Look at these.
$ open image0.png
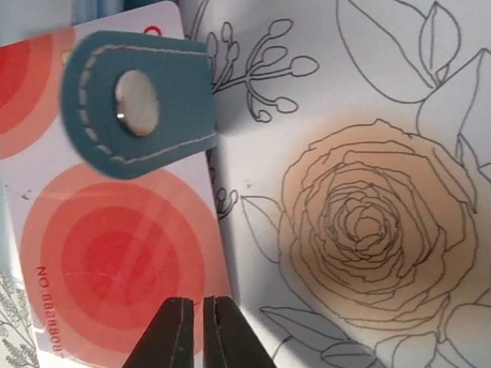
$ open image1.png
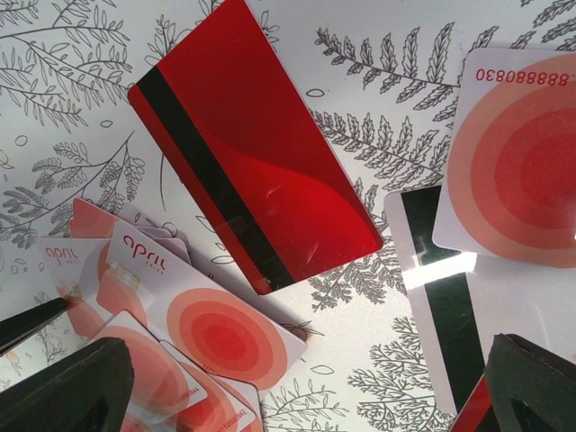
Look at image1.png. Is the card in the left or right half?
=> Right.
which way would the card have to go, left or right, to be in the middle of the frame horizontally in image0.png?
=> Right.
